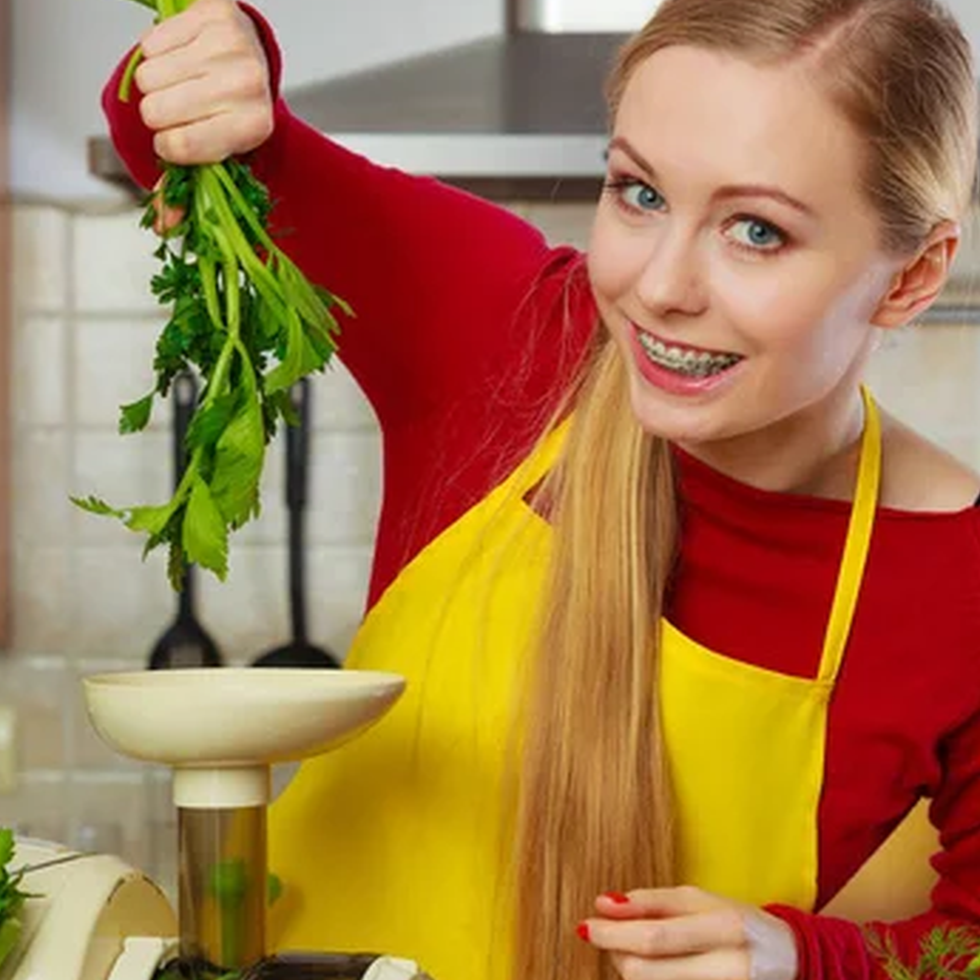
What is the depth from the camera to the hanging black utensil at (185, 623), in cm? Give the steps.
Edge pixels: (184, 374), (184, 668)
Actual size across the view ~ 32.4 cm
Size in pixels = 668 - 374 = 294 px
Focal length ~ 3260 px
Distance = focal length * actual size / size in pixels = 3260 * 32.4 / 294 = 359.3 cm
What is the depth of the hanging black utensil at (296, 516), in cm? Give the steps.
Edge pixels: (300, 383), (298, 668)
Actual size across the view ~ 31.2 cm
Size in pixels = sqrt((300 - 298)**2 + (668 - 383)**2) = 285 px
Distance = focal length * actual size / size in pixels = 3260 * 31.2 / 285 = 356.9 cm
